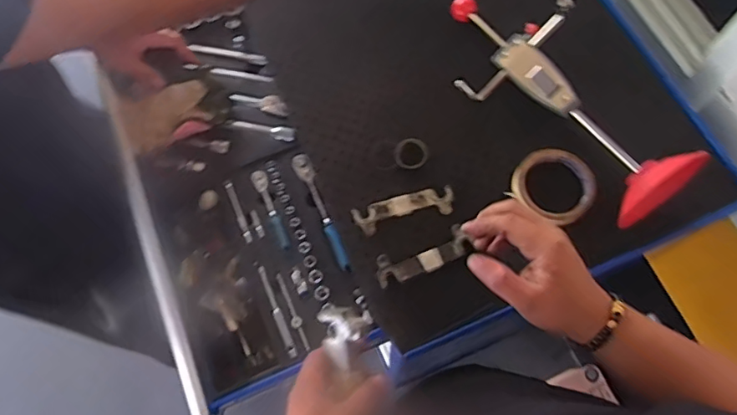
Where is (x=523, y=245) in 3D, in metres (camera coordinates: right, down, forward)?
(0.133, 0.033, 0.463)

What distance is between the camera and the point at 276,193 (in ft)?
2.439

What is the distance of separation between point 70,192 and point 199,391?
0.356 m

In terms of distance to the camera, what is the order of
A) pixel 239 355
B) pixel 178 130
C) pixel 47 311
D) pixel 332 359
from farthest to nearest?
pixel 47 311, pixel 178 130, pixel 239 355, pixel 332 359

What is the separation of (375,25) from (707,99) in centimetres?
44.7

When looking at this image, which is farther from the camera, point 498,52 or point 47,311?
point 47,311

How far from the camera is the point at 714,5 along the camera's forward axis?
1.109 m

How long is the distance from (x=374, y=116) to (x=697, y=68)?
455 mm

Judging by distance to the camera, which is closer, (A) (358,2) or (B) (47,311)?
(A) (358,2)

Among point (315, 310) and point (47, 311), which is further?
point (47, 311)

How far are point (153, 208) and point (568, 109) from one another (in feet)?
1.784

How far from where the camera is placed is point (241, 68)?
2.702ft

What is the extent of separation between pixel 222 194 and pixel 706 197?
637 millimetres

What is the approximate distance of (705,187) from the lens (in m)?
0.674

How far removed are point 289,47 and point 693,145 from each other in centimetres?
52.8

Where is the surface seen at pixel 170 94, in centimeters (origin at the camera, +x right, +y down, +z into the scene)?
(-28.9, -16.6, 78.6)

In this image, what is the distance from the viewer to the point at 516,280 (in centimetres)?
45.3

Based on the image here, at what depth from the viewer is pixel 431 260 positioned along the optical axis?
605mm

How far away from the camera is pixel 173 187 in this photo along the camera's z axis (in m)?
0.752

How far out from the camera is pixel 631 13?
76.1 centimetres

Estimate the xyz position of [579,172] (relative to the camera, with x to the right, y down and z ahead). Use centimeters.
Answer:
(25.4, -4.2, 64.6)

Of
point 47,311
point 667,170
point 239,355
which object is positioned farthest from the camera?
point 47,311

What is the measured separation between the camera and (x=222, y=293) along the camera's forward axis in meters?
0.704
